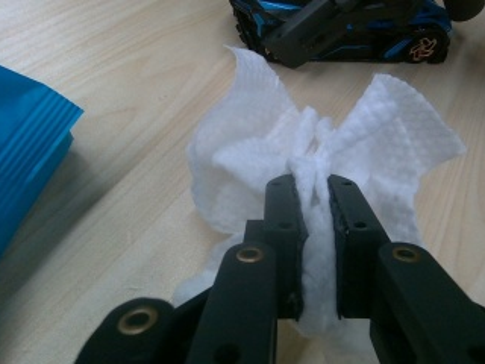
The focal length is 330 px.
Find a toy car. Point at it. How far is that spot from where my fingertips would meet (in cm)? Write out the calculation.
Where the fingertips would meet: pixel (305, 203), depth ≈ 11.4 cm
Toy car: pixel (379, 35), depth ≈ 19.0 cm
Ahead = object depth - fingertip depth = 19.0 - 11.4 = 7.6 cm
Right of the fingertips ≈ 5.0 cm
Down from the fingertips ≈ -9.2 cm
Total distance = √(ahead² + right² + down²) = √(7.6² + 5.0² + (-9.2)²) = 12.9 cm
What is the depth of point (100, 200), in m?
0.13
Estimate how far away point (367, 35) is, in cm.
18.8
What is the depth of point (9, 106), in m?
0.10
